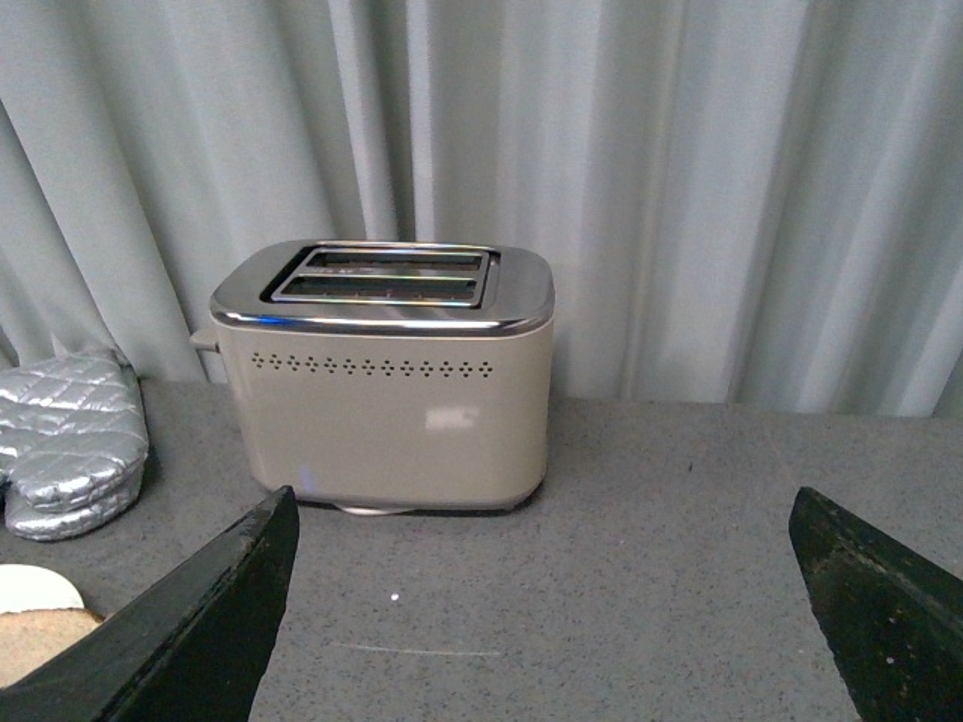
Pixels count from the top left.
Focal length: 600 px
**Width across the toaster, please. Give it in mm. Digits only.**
236

